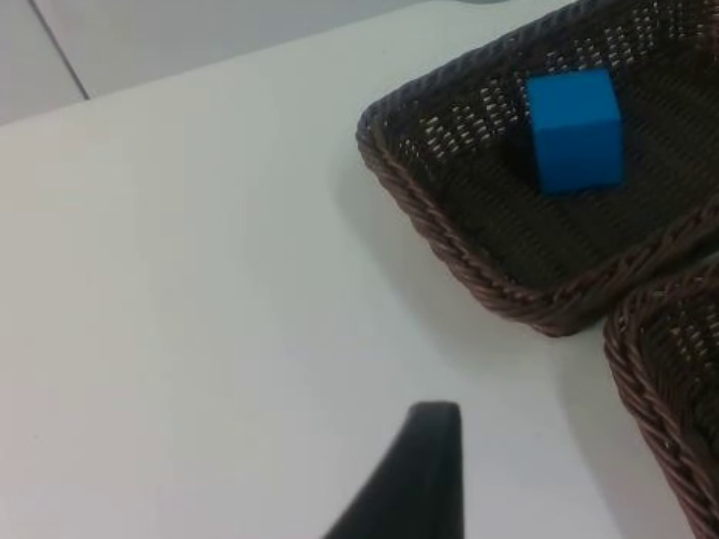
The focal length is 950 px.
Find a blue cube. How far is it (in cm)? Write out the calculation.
Position in the image: (575, 130)
Edges: (569, 72), (584, 189)
Size in pixels = sqrt((584 - 569)^2 + (189 - 72)^2) = 118 px
Actual size ≈ 6.9 cm
Depth = focal length * actual size / size in pixels = 950 * 6.9 / 118 = 55.6 cm
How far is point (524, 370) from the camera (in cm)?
50.6
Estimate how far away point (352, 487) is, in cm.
47.3
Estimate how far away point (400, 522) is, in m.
0.102
